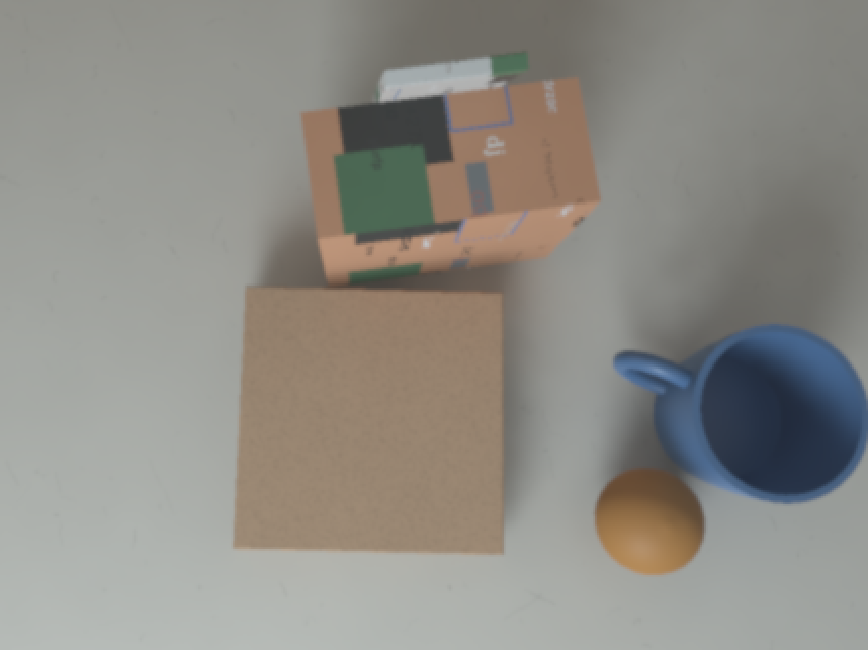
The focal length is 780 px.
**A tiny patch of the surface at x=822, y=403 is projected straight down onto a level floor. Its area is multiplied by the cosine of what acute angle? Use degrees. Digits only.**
85

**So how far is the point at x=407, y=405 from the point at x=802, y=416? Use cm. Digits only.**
22.1

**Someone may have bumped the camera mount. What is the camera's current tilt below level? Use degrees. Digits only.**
80

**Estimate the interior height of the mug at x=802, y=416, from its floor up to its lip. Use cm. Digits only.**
6.5

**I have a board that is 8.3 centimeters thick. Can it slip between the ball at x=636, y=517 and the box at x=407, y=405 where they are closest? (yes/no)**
No

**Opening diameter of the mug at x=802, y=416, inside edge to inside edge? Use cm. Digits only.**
8.1

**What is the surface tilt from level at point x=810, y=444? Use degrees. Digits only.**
84

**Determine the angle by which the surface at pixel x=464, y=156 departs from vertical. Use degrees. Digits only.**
90

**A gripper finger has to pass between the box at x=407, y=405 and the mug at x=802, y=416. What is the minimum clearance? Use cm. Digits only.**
5.9

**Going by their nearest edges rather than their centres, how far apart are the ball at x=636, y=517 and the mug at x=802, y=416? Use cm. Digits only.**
0.8

